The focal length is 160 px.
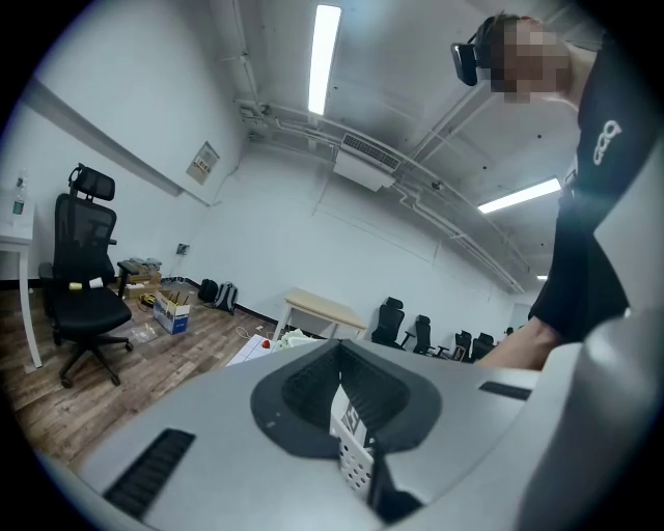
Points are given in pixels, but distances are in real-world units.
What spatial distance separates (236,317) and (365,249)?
2.424 meters

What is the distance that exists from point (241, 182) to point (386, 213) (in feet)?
9.170

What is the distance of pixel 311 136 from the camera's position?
2133 mm

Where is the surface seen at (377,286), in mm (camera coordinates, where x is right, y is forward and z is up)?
(777, 2791, -387)

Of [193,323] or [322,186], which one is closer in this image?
[193,323]

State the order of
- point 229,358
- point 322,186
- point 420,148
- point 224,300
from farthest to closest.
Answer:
point 322,186, point 224,300, point 420,148, point 229,358

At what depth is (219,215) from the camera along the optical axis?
7.729 ft

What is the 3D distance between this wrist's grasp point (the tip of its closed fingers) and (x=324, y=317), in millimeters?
1642

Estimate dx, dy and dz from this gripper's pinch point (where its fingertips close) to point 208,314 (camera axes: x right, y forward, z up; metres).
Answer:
(-1.733, 1.641, -0.619)

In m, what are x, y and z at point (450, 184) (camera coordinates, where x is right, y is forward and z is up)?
(2.268, 2.447, 1.596)

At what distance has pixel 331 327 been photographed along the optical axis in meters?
2.646

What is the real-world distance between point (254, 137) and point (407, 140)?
2741 mm

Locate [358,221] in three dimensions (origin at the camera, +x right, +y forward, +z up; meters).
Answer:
(0.435, 2.776, 0.806)

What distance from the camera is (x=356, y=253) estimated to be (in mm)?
2754

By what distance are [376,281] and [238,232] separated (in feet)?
8.481

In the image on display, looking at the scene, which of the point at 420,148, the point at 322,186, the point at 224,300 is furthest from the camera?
the point at 322,186

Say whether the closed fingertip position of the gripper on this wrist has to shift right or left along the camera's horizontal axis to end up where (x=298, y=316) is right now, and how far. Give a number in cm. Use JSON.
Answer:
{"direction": "left", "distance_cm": 62.5}

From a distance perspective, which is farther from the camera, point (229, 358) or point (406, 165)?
point (406, 165)

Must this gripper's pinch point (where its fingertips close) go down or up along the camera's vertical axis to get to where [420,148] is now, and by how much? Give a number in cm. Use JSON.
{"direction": "up", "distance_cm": 172.7}

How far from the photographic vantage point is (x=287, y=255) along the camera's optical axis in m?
2.568

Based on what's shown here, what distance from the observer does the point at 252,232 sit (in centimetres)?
247.0

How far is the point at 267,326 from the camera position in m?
2.337

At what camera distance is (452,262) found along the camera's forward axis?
3.077m

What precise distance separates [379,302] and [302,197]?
7.712 feet

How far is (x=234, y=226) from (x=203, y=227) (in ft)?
2.047

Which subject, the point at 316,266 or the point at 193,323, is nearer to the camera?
the point at 193,323

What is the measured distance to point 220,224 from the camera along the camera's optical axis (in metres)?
2.360
